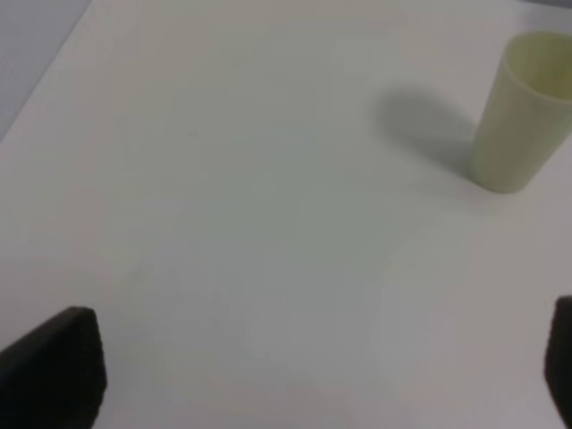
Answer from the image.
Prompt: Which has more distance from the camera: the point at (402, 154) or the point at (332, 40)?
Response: point at (332, 40)

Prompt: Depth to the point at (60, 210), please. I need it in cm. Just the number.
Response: 42.9

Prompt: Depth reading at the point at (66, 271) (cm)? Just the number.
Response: 39.3

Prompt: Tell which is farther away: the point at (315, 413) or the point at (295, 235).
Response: point at (295, 235)

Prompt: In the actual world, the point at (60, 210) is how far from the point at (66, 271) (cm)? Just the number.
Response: 6.0

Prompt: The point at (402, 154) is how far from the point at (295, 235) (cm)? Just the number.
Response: 13.5

